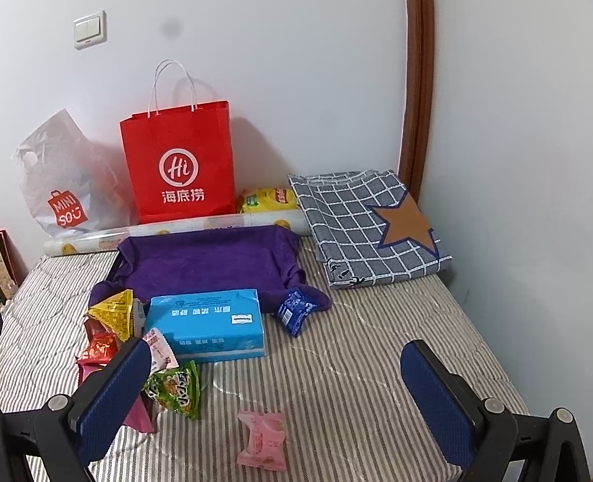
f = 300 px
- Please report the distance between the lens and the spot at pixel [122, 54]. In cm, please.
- Depth: 49.4 centimeters.
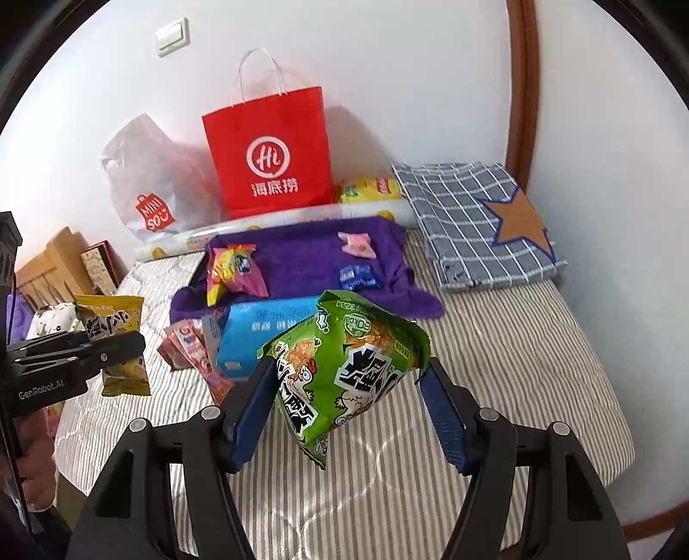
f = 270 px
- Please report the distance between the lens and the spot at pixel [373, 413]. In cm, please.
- Depth: 25.4 centimeters.
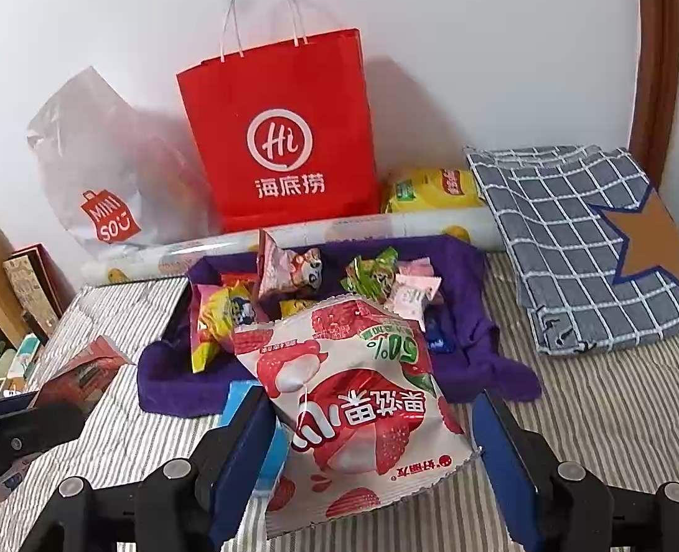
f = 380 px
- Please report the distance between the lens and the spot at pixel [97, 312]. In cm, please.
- Depth: 50.5 centimeters.
